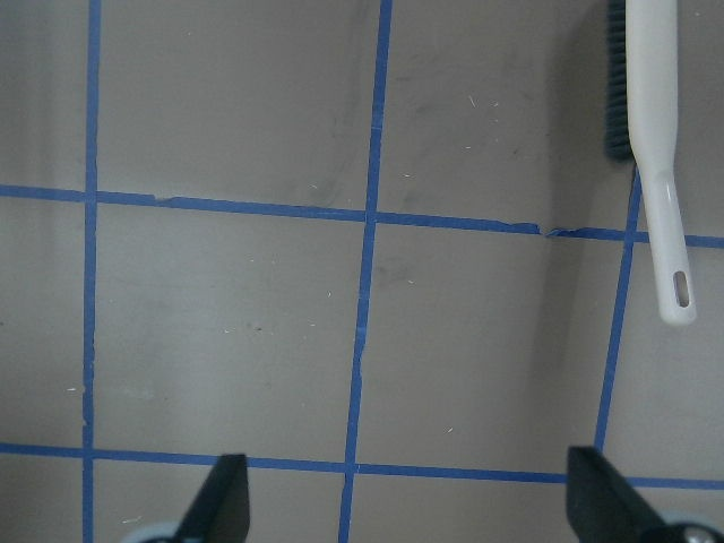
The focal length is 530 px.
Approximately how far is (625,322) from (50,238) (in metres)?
0.524

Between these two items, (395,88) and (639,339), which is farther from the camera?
(639,339)

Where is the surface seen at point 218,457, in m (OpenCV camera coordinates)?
(-0.136, 0.173, 0.494)

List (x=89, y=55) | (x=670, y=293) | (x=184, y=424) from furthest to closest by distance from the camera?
1. (x=184, y=424)
2. (x=89, y=55)
3. (x=670, y=293)

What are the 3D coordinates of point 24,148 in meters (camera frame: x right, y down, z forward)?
(-0.290, -0.107, 0.446)

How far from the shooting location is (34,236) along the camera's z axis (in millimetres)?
458

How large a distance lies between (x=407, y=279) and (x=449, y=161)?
4.38 inches

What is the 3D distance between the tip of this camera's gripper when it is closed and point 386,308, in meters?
0.319

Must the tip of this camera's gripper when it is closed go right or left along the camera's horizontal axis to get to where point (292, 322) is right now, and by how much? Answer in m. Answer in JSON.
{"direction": "left", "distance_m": 0.077}

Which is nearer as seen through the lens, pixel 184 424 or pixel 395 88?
pixel 395 88

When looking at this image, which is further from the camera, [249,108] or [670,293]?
[249,108]

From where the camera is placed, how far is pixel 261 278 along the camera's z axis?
1.543ft

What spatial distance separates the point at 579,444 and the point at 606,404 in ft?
0.152

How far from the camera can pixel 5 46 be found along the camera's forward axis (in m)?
0.433

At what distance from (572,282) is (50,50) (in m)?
0.494

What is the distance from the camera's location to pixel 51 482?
0.493 meters

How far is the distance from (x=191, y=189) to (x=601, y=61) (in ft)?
1.219

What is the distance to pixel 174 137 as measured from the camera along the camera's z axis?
449 mm

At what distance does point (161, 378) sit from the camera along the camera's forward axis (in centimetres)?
48.1

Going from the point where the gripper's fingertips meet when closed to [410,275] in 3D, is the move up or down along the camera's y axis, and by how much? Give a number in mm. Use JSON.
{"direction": "up", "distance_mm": 56}

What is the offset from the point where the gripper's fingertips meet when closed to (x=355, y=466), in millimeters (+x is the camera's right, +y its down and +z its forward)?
(-20, 126, 340)

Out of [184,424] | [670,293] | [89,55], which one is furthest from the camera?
[184,424]

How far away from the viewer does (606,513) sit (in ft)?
0.398

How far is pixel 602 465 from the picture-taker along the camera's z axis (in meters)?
0.132

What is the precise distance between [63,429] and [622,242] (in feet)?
1.777

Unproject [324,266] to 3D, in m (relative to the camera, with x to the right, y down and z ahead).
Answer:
(-0.035, -0.006, 0.471)

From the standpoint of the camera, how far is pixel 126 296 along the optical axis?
0.469 metres
